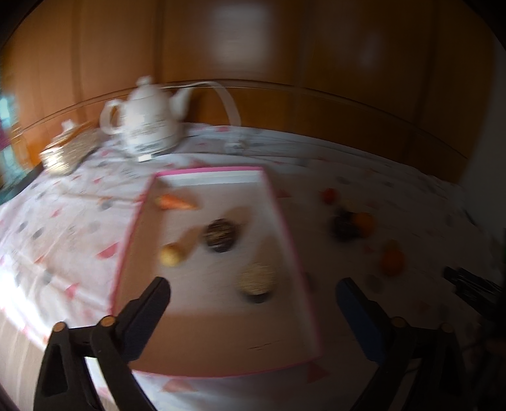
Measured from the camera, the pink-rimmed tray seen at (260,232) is 26.4 centimeters away.
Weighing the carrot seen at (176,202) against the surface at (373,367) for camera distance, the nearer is the surface at (373,367).
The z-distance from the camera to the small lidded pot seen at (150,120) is 36.8 centimeters.
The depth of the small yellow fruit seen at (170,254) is 19.9 centimeters.
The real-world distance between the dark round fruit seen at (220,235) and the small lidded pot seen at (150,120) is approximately 32.2 centimeters.
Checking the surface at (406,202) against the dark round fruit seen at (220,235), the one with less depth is the dark round fruit seen at (220,235).
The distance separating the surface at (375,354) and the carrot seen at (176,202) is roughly 28.4 centimeters.
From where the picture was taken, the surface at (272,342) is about 15.6 centimeters away.
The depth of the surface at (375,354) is 5.2 centimeters.
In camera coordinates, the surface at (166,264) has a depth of 21.0 centimeters.
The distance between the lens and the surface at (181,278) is 20.0 centimeters.
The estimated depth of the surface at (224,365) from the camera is 13.5 centimeters.
